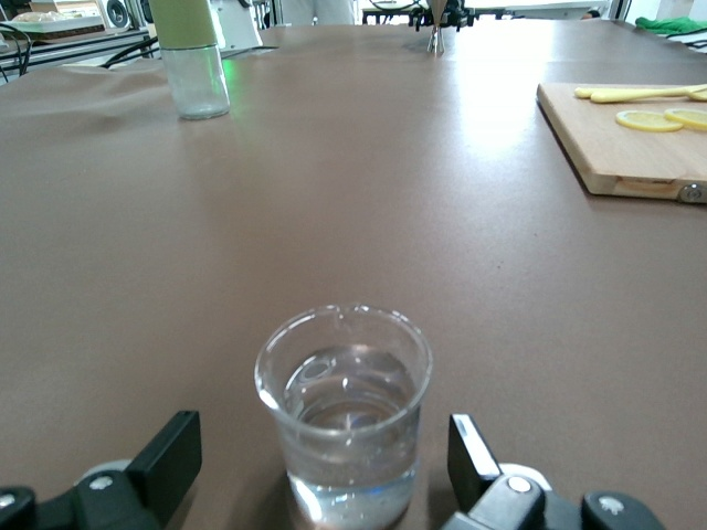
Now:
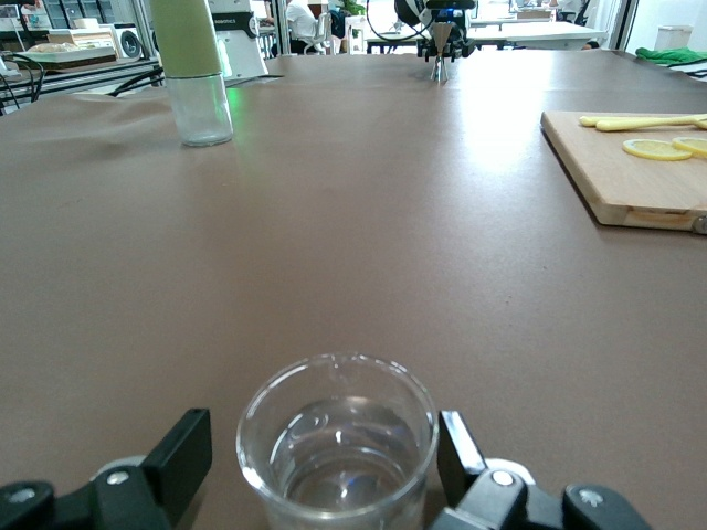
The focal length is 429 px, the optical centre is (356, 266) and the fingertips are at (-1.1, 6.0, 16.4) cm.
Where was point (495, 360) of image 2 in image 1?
[486, 319]
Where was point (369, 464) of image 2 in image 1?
[370, 405]
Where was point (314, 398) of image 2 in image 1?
[321, 345]
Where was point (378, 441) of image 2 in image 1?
[378, 386]
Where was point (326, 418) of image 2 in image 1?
[333, 363]
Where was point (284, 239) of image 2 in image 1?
[283, 209]
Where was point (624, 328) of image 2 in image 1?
[610, 290]
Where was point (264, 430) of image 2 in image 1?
[279, 367]
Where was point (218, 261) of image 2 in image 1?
[219, 231]
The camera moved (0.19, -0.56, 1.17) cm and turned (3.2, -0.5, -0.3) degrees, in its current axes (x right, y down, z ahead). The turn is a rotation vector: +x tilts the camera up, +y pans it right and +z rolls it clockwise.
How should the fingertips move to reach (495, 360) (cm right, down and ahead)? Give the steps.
In image 1: (486, 319)
Lens distortion: small
With the camera's turn undone = (486, 319) rotated by (-3.2, 0.5, 0.3) degrees = (491, 344)
Shift in y = 344 - 360 = -16 px
Pixels from centre = 344 - 266 = 78 px
Depth = (focal length * move down - pixels from centre * move ahead) / shift = (429 * (-0.56) - 78 * 1.17) / (-16) = (-240.24 - 91.26) / (-16) = -331.5 / (-16) = 20.7 cm
Right of the camera = (x - centre x) * depth / focal length = (495 - 356) * 20.7 / 429 = 6.7 cm
Down from the camera = (y - centre y) * depth / focal length = (360 - 266) * 20.7 / 429 = 4.5 cm
From the fingertips = (right, down, depth) - fingertips = (6.7, 4.5, 20.7) - (-1.1, 6.0, 16.4) = (7.8, -1.5, 4.3) cm
Is that point where the fingertips would close? no
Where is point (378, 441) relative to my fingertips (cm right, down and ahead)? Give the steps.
In image 1: (378, 386)
Lens distortion: small
With the camera's turn undone = (378, 386) rotated by (-3.2, 0.5, 0.3) degrees = (381, 412)
Shift in y = 412 - 441 = -29 px
Pixels from centre = 412 - 266 = 146 px
Depth = (focal length * move down - pixels from centre * move ahead) / shift = (429 * (-0.56) - 146 * 1.17) / (-29) = (-240.24 - 170.82) / (-29) = -411.06 / (-29) = 14.2 cm
Right of the camera = (x - centre x) * depth / focal length = (378 - 356) * 14.2 / 429 = 0.7 cm
Down from the camera = (y - centre y) * depth / focal length = (441 - 266) * 14.2 / 429 = 5.8 cm
From the fingertips = (right, down, depth) - fingertips = (0.7, 5.8, 14.2) - (-1.1, 6.0, 16.4) = (1.8, -0.2, -2.2) cm
Is that point where the fingertips would close? yes
